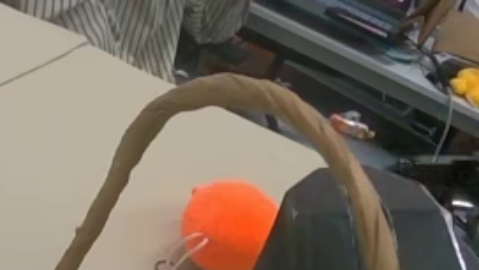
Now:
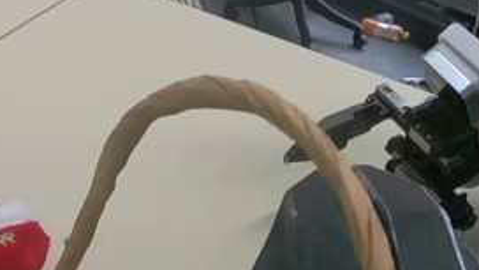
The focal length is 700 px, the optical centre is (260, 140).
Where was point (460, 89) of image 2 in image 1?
moved
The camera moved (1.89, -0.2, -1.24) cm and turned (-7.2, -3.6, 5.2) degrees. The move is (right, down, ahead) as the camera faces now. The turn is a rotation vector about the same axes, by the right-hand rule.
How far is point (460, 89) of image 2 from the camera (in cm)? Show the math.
Match in image 1: it moved, so can't triangulate
Depth ≈ 40.2 cm
